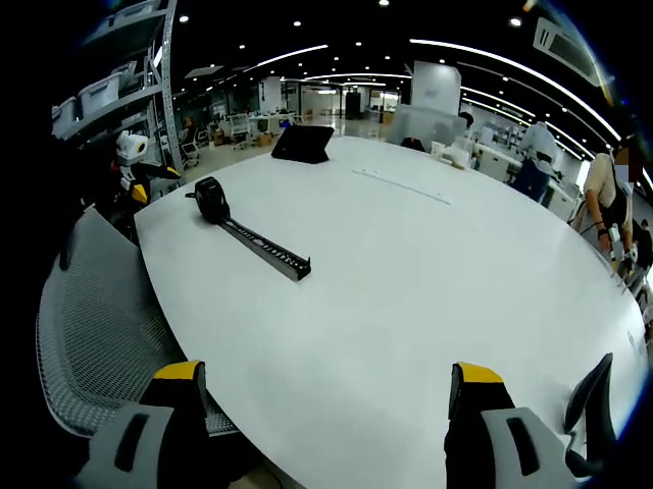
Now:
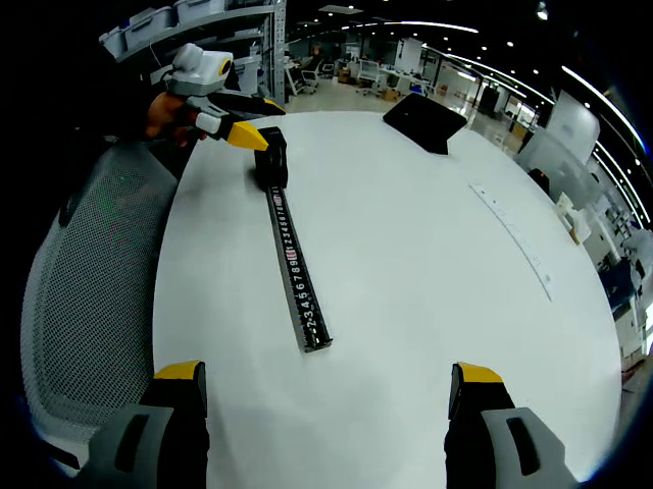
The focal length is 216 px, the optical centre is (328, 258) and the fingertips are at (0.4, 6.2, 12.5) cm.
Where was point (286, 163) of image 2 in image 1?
[225, 200]
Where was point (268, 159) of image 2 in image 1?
[208, 202]
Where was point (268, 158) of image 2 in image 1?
[208, 201]
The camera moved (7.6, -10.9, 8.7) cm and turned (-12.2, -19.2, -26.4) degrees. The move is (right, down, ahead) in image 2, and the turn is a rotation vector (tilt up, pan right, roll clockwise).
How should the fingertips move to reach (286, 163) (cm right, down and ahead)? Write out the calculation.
Match in image 1: (225, 200)
Lens distortion: too large to triangulate
Estimated depth ≈ 29.1 cm
Right of the camera ≈ -6.2 cm
Down from the camera ≈ -14.0 cm
From the fingertips = (right, down, depth) − fingertips = (-6.2, -14.0, 29.1) − (0.4, 6.2, 12.5) = (-6.6, -20.2, 16.6) cm
Would the fingertips close on that exact spot? no
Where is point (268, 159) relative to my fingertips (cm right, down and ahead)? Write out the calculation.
Match in image 1: (208, 202)
Lens distortion: too large to triangulate
Estimated depth ≈ 27.7 cm
Right of the camera ≈ -8.5 cm
Down from the camera ≈ -14.2 cm
From the fingertips = (right, down, depth) − fingertips = (-8.5, -14.2, 27.7) − (0.4, 6.2, 12.5) = (-8.9, -20.4, 15.2) cm
Would the fingertips close on that exact spot? no
